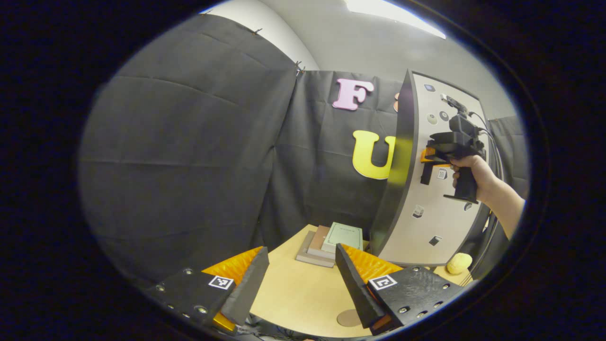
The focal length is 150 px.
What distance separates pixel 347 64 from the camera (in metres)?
2.085

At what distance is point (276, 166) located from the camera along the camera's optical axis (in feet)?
3.722

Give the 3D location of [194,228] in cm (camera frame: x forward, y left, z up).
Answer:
(66.4, 62.2, -36.9)

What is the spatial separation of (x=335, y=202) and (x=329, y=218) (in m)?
0.143

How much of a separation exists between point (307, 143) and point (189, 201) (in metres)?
0.901

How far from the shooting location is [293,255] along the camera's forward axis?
2.166ft

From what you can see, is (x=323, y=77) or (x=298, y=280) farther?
(x=323, y=77)

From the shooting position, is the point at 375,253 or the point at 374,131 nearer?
the point at 375,253

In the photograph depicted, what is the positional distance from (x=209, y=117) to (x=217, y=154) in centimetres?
24.9

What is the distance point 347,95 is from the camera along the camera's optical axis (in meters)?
1.069

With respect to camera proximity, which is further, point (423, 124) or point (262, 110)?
point (262, 110)

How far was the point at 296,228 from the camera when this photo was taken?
1098 millimetres

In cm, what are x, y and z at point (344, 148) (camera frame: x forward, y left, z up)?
(103.0, -30.5, 20.0)

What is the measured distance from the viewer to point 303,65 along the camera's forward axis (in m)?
1.306

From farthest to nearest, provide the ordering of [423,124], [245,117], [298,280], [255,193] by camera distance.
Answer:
1. [255,193]
2. [245,117]
3. [298,280]
4. [423,124]

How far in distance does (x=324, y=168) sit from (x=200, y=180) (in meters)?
0.809

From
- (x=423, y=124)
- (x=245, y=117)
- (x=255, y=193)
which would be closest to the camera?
(x=423, y=124)

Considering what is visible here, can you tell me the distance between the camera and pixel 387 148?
3.066 feet

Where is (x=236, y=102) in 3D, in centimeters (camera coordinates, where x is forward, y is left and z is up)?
(78.7, 40.6, 50.2)

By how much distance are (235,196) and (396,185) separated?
35.33 inches

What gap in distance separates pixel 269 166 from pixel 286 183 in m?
0.197

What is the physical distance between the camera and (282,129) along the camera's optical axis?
115.3cm

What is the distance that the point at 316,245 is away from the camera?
2.132 feet
